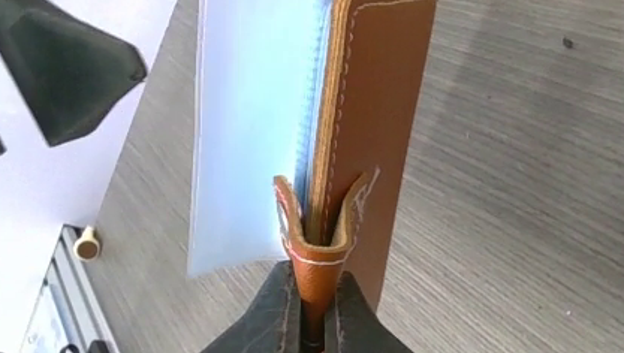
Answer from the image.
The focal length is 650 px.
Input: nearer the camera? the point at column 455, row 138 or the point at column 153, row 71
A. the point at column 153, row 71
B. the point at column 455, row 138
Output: B
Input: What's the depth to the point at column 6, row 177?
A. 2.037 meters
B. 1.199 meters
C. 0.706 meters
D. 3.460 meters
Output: C
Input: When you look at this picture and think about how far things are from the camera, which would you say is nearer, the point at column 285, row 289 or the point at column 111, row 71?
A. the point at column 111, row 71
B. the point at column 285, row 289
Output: B
